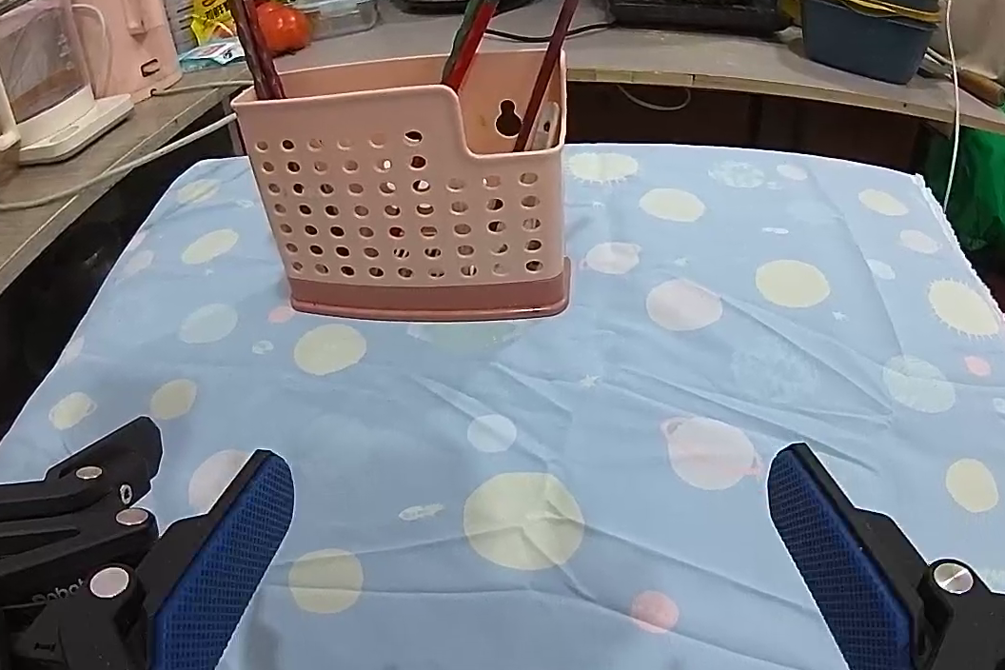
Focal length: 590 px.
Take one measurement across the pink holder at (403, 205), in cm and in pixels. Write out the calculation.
Actual size ≈ 16.0 cm
Edge pixels: (398, 58), (407, 320)
Size in pixels = √((407 - 398)² + (320 - 58)²) = 262 px
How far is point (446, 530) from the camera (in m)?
0.246
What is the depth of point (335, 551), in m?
0.236
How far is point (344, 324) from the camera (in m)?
0.361
